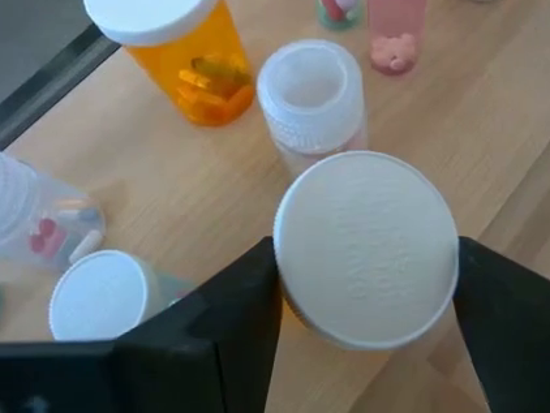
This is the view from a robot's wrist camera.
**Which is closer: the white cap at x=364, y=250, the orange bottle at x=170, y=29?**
Between the white cap at x=364, y=250 and the orange bottle at x=170, y=29, the one that comes first in depth is the white cap.

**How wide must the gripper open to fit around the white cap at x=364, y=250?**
The span of the white cap at x=364, y=250 from edge to edge is 4.2 centimetres.

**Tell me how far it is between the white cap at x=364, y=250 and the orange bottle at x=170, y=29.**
As the crow flies, the white cap at x=364, y=250 to the orange bottle at x=170, y=29 is 9.5 centimetres.

